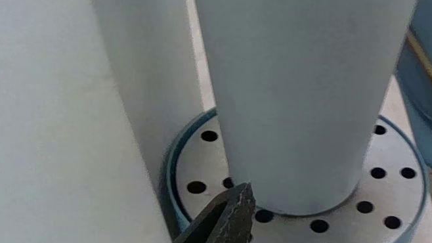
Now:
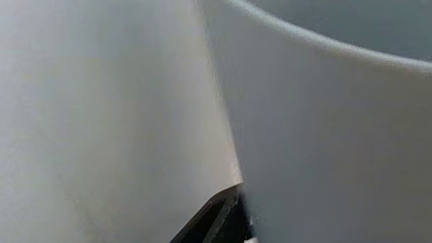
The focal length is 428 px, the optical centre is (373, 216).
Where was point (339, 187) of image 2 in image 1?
[264, 28]
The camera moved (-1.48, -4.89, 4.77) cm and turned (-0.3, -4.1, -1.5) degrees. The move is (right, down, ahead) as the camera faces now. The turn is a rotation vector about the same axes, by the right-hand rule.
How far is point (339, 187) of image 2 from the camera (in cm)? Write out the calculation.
In image 1: (264, 28)
Lens distortion: small
Without the rotation = (264, 28) rotated by (0.3, 4.1, 1.5) degrees = (301, 26)
Disparity in y = 26 - 187 = -161 px
Pixels from centre = 26 - 216 = -190 px
Depth = (focal length · move down - pixels from centre · move ahead) / disparity = (428 · (-4.89) - (-190) · 4.77) / (-161) = (-2092.92 - (-906.3)) / (-161) = -1186.62 / (-161) = 7.4 cm
